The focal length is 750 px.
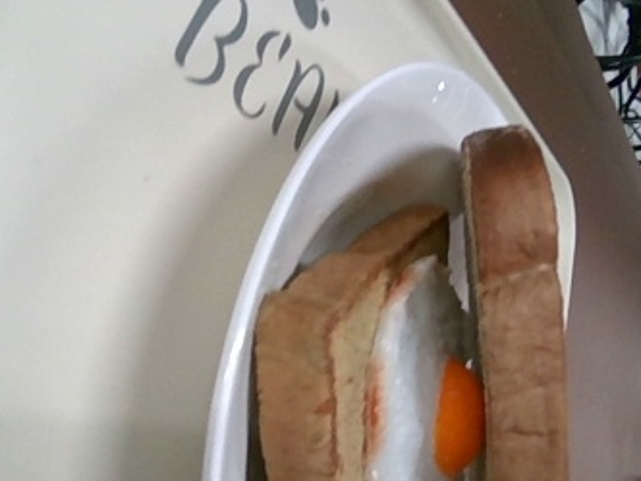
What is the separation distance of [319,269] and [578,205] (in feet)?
1.180

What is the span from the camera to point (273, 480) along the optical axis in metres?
0.163

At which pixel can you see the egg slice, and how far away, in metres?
(433,414), 0.200 metres

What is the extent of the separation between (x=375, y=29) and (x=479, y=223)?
0.096 metres

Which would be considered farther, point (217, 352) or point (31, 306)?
point (217, 352)

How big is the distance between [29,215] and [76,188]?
0.50 inches

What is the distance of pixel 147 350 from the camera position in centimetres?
17.0

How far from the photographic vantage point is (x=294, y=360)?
15.8 centimetres

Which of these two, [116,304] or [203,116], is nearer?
[116,304]

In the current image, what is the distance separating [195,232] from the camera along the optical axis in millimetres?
183

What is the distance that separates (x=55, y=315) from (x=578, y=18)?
42.5 centimetres

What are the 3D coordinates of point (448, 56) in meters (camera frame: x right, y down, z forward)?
(0.051, -0.073, 0.303)

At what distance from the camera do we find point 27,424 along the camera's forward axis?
143mm

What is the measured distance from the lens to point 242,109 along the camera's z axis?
0.198m

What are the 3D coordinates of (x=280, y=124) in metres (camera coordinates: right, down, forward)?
(-0.011, -0.032, 0.212)

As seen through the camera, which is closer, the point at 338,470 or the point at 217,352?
the point at 338,470

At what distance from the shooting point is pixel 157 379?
173 millimetres

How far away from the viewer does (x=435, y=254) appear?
218 millimetres
